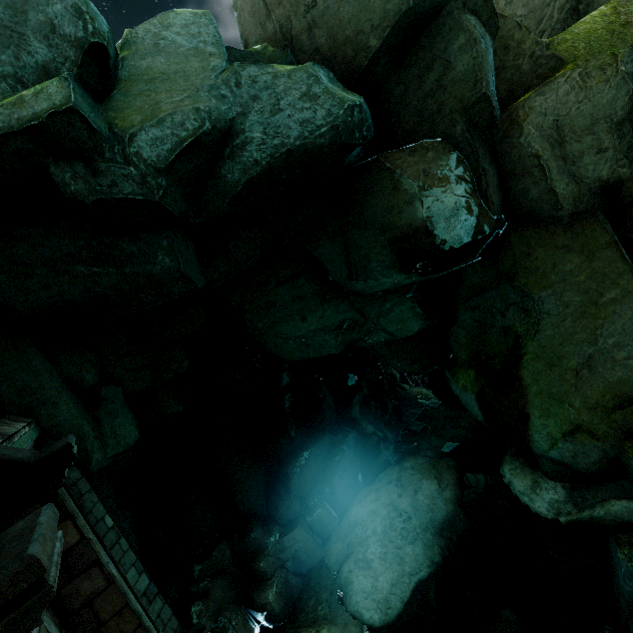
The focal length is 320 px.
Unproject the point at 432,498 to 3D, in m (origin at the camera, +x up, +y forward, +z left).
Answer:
(-6.33, 11.07, -4.05)

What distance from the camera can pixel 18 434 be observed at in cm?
504

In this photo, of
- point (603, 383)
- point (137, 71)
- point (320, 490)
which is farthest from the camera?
point (320, 490)

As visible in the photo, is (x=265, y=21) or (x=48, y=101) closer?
(x=48, y=101)

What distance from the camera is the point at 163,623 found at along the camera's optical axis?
7.36 metres

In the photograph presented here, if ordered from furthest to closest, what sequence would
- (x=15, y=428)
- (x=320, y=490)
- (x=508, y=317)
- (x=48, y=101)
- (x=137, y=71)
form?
1. (x=320, y=490)
2. (x=508, y=317)
3. (x=137, y=71)
4. (x=15, y=428)
5. (x=48, y=101)

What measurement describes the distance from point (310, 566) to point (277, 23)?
22441 mm

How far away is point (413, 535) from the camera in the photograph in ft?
34.0

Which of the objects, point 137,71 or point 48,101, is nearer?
point 48,101

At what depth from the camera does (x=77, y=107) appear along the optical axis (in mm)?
4915

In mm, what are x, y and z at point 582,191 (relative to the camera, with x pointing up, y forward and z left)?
(2926, 7466, -6219)

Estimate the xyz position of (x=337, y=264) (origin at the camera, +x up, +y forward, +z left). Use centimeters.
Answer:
(160, 976, -66)

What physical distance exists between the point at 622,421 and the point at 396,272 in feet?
18.8

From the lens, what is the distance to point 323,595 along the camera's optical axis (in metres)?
15.7

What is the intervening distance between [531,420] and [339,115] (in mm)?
8112

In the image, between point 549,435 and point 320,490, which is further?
point 320,490

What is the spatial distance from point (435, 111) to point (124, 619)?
10.2 meters

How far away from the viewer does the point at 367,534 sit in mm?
10960

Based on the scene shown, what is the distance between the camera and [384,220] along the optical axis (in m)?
7.77

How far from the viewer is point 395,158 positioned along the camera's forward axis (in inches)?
292

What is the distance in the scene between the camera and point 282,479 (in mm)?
19408

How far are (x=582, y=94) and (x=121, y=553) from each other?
14.3m

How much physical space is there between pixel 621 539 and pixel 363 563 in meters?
6.68
